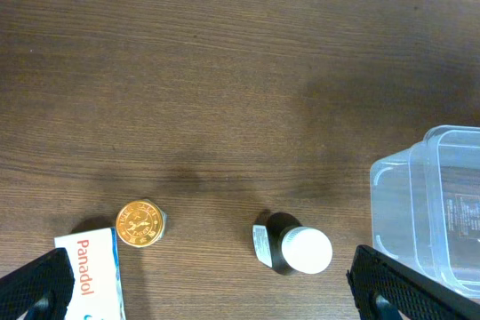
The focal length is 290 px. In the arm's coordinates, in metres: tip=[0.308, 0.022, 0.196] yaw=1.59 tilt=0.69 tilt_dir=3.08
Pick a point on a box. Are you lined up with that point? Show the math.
Box: pixel (92, 247)
Where the gripper would land if lowered straight down: (198, 238)
Error right in the image ~ -0.096 m
Error up in the image ~ -0.008 m
Image right, in the arm's axes = (cos(yaw), sin(yaw)) = (cos(1.59), sin(1.59)) = (-0.019, 1.000)
Image up, in the arm's axes = (-sin(yaw), cos(yaw)) = (-1.000, -0.019)
Move = error right * image right + error up * image up = -0.096 * (-0.019, 1.000) + (-0.008) * (-1.000, -0.019) = (0.010, -0.096) m
Goal = tip + move = (0.308, 0.022) + (0.010, -0.096) = (0.318, -0.074) m
Length of the move = sqrt(0.010**2 + (-0.096)**2) = 0.097 m
Lined up (within 0.02 m)? 0.097 >= 0.02, so no
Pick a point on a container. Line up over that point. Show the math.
Container: pixel (433, 181)
Where the gripper would land if lowered straight down: (198, 238)
Error right in the image ~ 0.182 m
Error up in the image ~ 0.049 m
Image right, in the arm's axes = (cos(yaw), sin(yaw)) = (cos(1.59), sin(1.59)) = (-0.019, 1.000)
Image up, in the arm's axes = (-sin(yaw), cos(yaw)) = (-1.000, -0.019)
Move = error right * image right + error up * image up = 0.182 * (-0.019, 1.000) + 0.049 * (-1.000, -0.019) = (-0.052, 0.181) m
Goal = tip + move = (0.308, 0.022) + (-0.052, 0.181) = (0.256, 0.203) m
Length of the move = sqrt((-0.052)**2 + 0.181**2) = 0.188 m
Lined up before the move (within 0.02 m)? 0.188 >= 0.02, so no
